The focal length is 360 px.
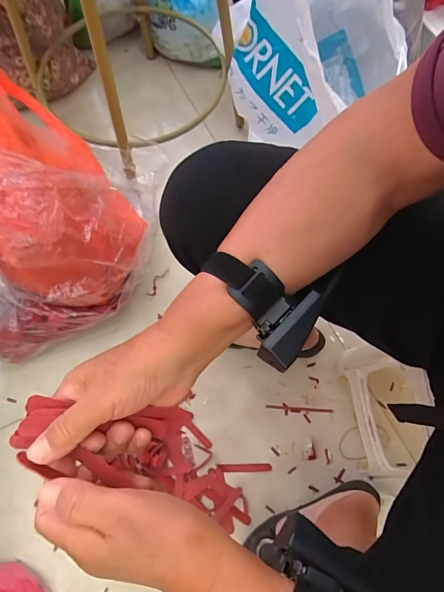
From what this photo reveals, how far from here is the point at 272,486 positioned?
2.228 ft

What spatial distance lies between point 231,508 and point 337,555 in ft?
1.485

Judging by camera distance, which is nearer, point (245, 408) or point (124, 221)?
point (124, 221)

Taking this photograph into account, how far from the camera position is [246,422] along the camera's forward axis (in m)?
0.721

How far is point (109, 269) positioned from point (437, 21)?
3.180 feet

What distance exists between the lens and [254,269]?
282mm

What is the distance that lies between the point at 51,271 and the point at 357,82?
75.1 cm

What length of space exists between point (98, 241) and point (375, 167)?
1.455 feet

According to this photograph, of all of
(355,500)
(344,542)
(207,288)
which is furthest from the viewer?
(355,500)

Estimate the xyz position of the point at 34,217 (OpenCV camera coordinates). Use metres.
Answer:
(-0.262, -0.106, 0.512)

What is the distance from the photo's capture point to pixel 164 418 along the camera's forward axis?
0.982 feet

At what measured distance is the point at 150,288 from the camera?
2.703ft

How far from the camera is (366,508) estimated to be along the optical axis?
0.567 meters

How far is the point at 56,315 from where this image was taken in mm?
666

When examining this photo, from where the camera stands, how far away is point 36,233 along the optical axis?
0.529 m

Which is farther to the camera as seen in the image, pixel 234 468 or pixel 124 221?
pixel 234 468

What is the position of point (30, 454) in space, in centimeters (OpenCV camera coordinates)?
(-13.6, 11.4, 25.0)

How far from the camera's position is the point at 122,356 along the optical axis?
266 millimetres

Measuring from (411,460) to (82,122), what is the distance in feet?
3.731

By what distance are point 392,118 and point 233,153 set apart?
0.537ft

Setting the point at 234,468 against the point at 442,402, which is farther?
the point at 234,468

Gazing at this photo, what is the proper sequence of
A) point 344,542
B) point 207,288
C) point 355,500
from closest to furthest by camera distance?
point 207,288 < point 344,542 < point 355,500

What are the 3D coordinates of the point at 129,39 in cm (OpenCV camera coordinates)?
(-26.8, -72.8, 109.3)
